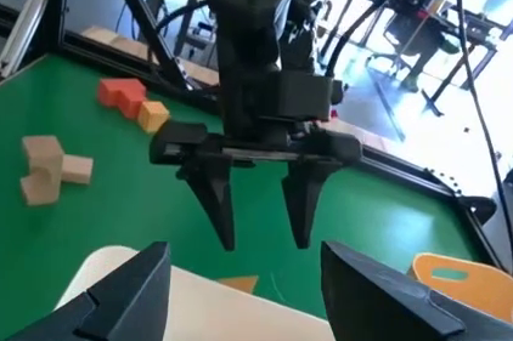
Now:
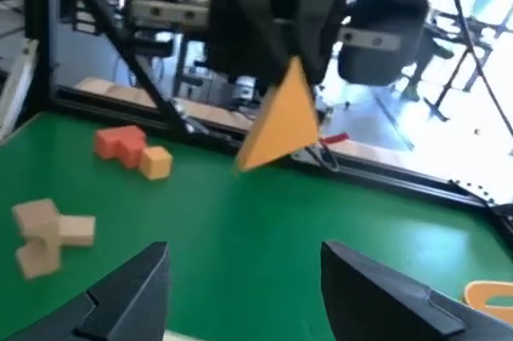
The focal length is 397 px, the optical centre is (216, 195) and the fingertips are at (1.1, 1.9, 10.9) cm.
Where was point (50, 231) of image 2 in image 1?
[54, 164]
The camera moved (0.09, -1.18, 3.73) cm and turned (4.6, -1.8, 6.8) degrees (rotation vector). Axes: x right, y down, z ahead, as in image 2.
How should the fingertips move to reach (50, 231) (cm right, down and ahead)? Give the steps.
Same point in image 1: (54, 164)
Lens distortion: small
With the camera's turn undone = (54, 164) rotated by (-4.6, 1.8, -6.8) degrees = (68, 214)
Disparity in x = 68 - 50 = 18 px
Pixels from centre = 68 - 216 = -148 px
Depth = (focal length * move right - pixels from centre * move ahead) / disparity = (397 * 0.09 - (-148) * 3.73) / 18 = (35.73 - (-552.04)) / 18 = 587.77 / 18 = 32.7 cm
Right of the camera = (x - centre x) * depth / focal length = (50 - 216) * 32.7 / 397 = -13.7 cm
Down from the camera = (y - centre y) * depth / focal length = (231 - 195) * 32.7 / 397 = 3.0 cm
Offset = (right, down, depth) - fingertips = (-13.7, 3.0, 32.7) - (1.1, 1.9, 10.9) = (-14.8, 1.1, 21.8) cm
Between the fingers? no
